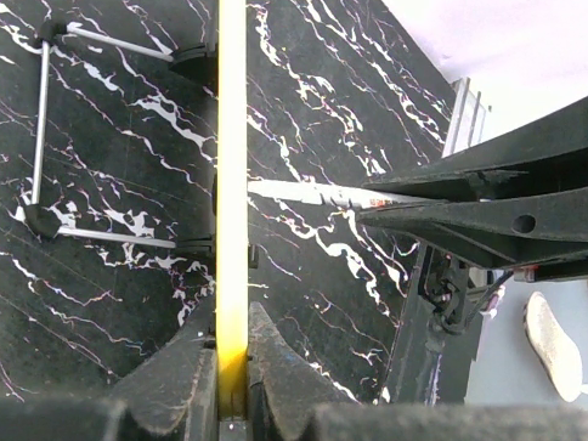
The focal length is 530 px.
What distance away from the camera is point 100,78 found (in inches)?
14.85

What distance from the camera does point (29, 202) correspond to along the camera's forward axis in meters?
0.31

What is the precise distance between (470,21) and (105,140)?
0.55m

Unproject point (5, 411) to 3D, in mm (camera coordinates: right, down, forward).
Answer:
(-18, 12, 30)

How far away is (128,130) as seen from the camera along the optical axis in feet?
1.25

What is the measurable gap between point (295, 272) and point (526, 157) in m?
0.25

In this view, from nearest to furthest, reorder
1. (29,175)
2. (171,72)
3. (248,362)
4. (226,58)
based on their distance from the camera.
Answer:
1. (248,362)
2. (226,58)
3. (29,175)
4. (171,72)

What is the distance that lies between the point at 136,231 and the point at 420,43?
1.809ft

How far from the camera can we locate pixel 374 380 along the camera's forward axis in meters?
0.49

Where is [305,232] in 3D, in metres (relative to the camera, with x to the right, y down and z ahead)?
(0.009, 0.011, 0.480)

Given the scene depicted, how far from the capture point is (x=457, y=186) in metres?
0.27

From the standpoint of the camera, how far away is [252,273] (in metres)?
0.42

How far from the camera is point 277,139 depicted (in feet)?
1.61

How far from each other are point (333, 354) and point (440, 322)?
0.17m

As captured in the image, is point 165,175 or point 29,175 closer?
point 29,175

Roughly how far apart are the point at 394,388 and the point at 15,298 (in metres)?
0.35

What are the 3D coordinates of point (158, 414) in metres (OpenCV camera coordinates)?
(-0.018, 0.026, 0.066)

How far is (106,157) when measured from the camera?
36.1cm

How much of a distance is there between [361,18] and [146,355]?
496 millimetres

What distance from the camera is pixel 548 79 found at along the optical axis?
0.77 meters

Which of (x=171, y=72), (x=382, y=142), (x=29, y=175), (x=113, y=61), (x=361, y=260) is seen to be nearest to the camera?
(x=29, y=175)

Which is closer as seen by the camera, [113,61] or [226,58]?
[226,58]

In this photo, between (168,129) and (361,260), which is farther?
(361,260)
